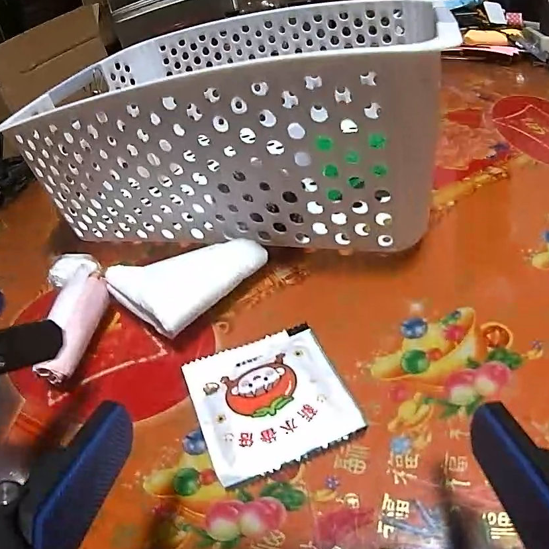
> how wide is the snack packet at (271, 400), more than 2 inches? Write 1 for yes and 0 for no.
1
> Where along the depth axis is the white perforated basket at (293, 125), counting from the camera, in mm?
170
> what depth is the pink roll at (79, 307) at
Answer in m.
0.213
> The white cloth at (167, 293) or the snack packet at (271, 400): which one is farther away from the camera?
white cloth
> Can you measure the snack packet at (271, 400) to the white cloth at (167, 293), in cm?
8.3
